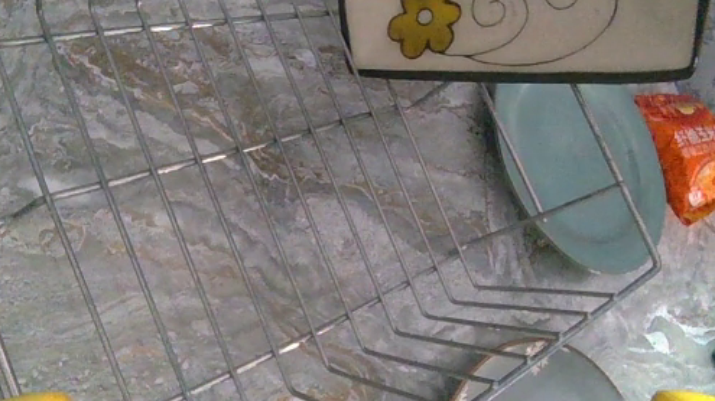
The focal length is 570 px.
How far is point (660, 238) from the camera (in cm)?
56.2
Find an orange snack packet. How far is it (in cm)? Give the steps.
Position in the image: (702, 181)
Opposite edges: (673, 94), (711, 211)
Span in the image = √((711 − 673)² + (211 − 94)²) = 123 px
Real span ≈ 13.1 cm
Depth = focal length × real span / span in the image = 570 × 13.1 / 123 = 60.7 cm
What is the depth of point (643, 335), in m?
0.506
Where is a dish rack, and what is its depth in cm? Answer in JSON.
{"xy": [263, 276], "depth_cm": 33.6}
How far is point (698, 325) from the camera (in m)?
0.555
